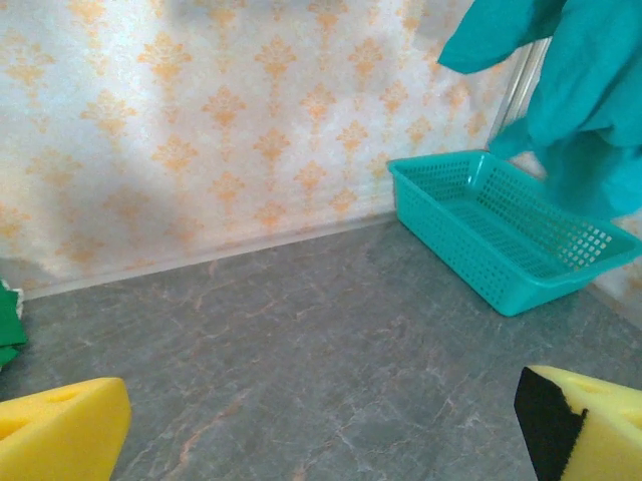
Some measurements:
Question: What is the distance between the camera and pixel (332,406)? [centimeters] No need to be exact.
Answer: around 44 cm

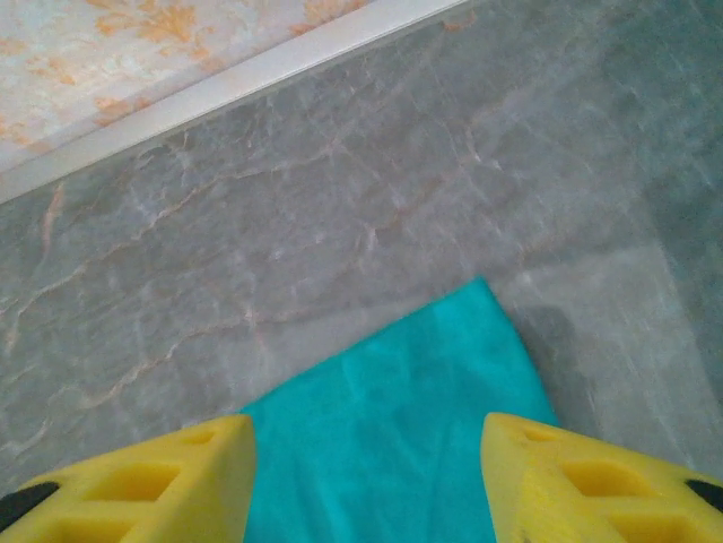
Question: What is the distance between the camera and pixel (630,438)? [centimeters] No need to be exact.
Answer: around 15 cm

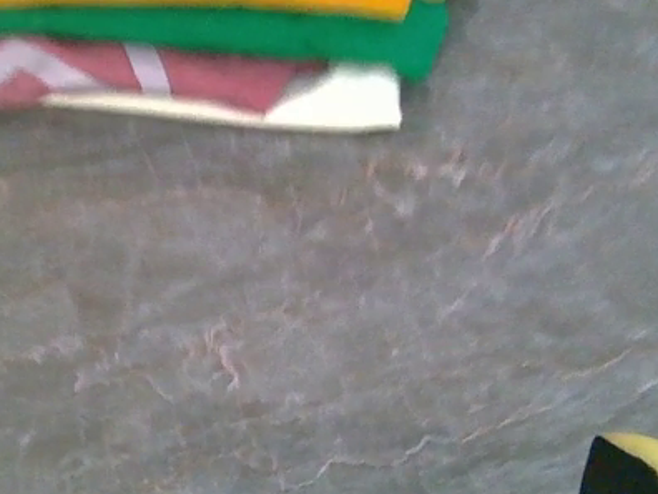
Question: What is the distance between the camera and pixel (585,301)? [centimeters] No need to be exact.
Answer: around 22 cm

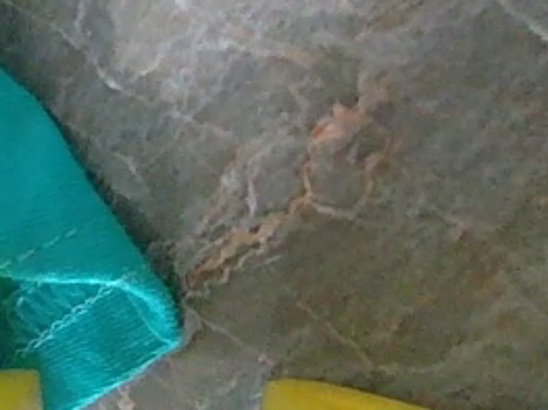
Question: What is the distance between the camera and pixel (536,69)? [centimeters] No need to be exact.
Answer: around 7 cm

